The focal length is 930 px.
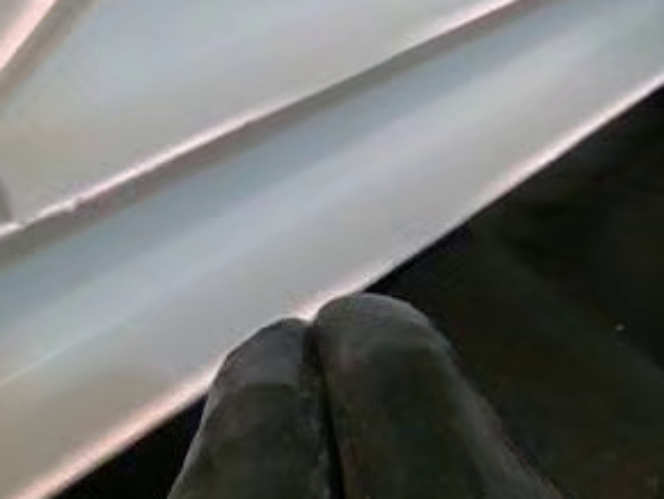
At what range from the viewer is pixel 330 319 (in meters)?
0.087

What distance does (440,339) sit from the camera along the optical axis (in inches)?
3.29

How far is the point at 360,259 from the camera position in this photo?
0.195 m

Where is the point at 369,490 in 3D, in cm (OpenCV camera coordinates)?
(0.3, 1.7, 6.5)

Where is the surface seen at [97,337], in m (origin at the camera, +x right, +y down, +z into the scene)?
(-0.041, 0.015, 0.160)

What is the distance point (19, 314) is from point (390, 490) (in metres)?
0.097

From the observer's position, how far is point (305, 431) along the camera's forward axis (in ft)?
0.235

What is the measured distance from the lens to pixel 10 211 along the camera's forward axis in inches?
5.07

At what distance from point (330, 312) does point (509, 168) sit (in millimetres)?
158

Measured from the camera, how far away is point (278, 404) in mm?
74

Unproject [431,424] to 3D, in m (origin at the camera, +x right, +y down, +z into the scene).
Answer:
(0.007, 0.013, 0.068)

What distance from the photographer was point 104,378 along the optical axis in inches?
6.28

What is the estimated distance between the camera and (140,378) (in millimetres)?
164

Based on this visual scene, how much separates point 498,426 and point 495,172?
0.538 feet

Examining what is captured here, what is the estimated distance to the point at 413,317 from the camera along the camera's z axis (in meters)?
0.088
